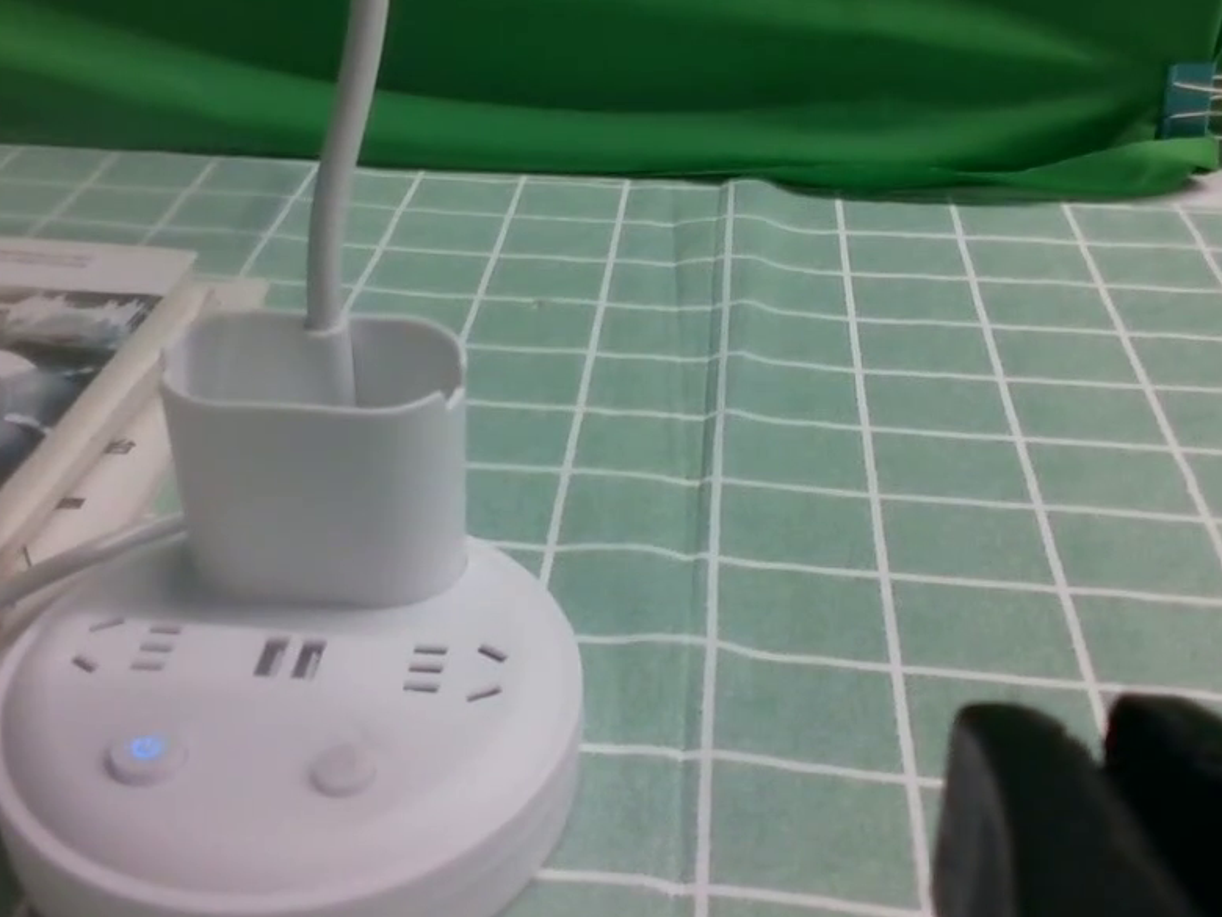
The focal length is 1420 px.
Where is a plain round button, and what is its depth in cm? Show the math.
Location: (141, 759)
Opposite edges: (107, 759), (184, 759)
Size in the image = 184 - 107 = 77 px
Actual size ≈ 1.6 cm
Depth = focal length · actual size / size in the image = 1420 · 1.6 / 77 = 29.5 cm
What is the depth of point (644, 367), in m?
0.512
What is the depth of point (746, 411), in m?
0.487
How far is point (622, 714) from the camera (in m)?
0.362
